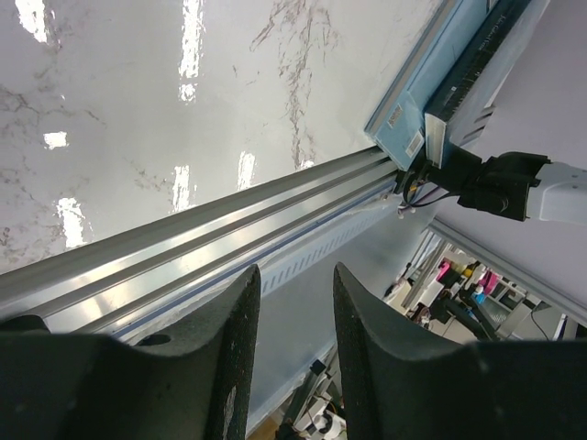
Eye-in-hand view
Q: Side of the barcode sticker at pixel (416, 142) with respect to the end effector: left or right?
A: right
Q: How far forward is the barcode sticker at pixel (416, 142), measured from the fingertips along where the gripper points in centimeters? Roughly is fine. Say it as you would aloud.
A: twenty-six centimetres
